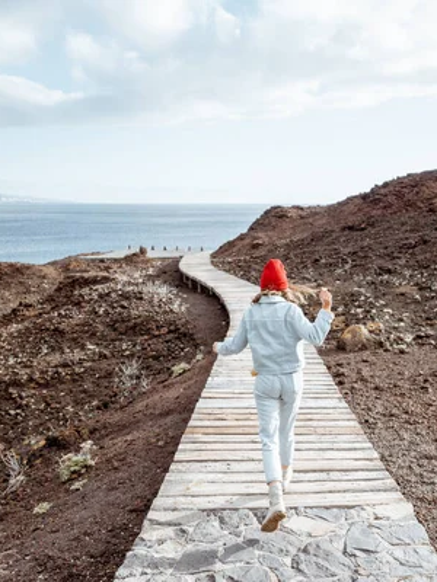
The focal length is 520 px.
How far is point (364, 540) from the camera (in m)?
3.61
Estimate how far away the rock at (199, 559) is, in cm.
341.4
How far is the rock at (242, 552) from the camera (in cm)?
350.8
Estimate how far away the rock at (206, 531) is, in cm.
370.1
